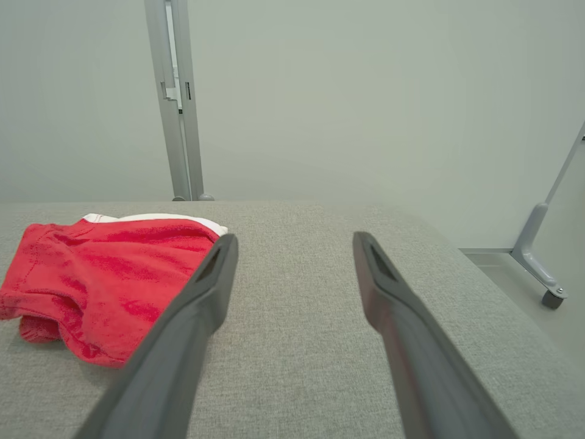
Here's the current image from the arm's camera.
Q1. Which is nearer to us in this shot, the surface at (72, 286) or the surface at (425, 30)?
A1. the surface at (72, 286)

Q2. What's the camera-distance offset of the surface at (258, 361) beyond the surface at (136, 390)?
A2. 170mm

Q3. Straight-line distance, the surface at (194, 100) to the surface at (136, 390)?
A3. 690mm

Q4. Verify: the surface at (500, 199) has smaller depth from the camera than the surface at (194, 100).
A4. no

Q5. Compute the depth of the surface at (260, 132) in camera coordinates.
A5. 700mm

